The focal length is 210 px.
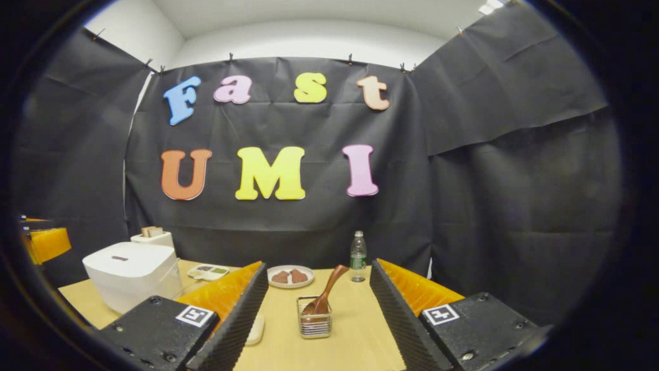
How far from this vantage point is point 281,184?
38.75 inches

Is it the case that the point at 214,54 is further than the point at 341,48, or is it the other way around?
the point at 341,48

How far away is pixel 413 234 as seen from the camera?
1054 millimetres

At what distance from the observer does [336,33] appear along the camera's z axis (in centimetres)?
114.5

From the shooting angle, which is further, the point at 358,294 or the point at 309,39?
the point at 309,39

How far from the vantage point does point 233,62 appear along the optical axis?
96.2 centimetres

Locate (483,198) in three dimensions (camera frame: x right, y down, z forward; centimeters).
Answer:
(69.0, 6.8, 72.1)

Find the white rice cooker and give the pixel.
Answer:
(130, 274)

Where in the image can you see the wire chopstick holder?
[315, 325]

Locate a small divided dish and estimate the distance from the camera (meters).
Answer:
(209, 271), 0.684 meters

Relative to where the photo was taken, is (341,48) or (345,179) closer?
(345,179)

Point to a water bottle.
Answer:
(358, 257)

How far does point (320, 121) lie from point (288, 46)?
69.7cm

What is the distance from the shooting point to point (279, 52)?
1.038 meters

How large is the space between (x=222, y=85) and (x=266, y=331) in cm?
131.5

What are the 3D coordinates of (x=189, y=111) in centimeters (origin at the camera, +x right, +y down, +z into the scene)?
(-79.1, -48.5, 89.6)

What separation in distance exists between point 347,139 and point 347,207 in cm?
40.3

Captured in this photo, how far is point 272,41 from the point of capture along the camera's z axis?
3.398 ft

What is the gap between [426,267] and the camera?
3.461 ft

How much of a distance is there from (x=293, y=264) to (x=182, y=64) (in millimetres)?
1614

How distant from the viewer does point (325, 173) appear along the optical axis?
1.027m
